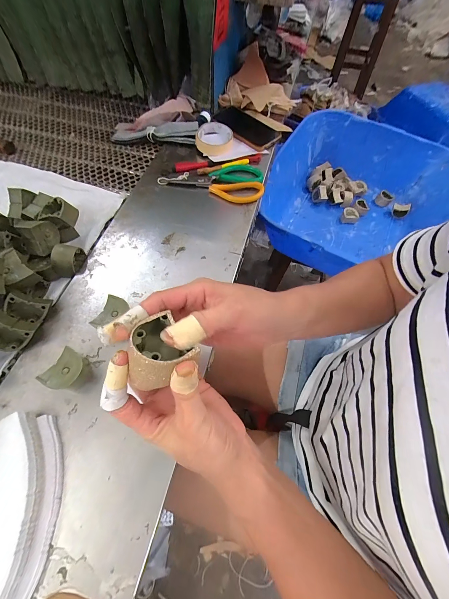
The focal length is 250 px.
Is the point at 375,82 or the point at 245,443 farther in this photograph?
the point at 375,82

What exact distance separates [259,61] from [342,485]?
0.816 meters

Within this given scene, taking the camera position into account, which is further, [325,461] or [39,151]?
[39,151]

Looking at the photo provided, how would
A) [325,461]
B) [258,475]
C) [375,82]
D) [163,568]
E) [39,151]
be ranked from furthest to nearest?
[375,82], [163,568], [39,151], [325,461], [258,475]

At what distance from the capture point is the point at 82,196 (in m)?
0.487

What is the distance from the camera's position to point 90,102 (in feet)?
2.094

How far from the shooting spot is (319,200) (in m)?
0.825

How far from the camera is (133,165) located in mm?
526

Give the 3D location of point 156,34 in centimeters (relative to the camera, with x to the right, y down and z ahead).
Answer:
(-13.2, -51.3, 48.0)

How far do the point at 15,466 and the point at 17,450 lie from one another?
0.047 ft

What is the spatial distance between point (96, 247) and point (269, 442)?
42.7cm

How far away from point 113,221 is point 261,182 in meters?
0.286

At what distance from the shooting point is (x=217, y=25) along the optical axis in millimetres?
490

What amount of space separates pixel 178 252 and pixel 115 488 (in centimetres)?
31.2

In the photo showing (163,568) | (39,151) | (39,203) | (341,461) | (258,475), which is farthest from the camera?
(163,568)

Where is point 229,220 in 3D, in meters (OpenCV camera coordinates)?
(0.009, -0.141, 0.443)

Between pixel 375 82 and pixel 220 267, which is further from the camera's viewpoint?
pixel 375 82

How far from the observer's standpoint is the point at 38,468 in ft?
0.822

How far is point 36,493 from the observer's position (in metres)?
0.241

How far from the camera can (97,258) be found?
0.395 meters

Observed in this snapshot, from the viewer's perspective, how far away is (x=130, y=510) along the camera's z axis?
0.252 metres

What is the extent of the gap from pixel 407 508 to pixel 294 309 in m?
0.146

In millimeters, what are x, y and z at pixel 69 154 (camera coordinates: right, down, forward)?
(-341, -318, 544)
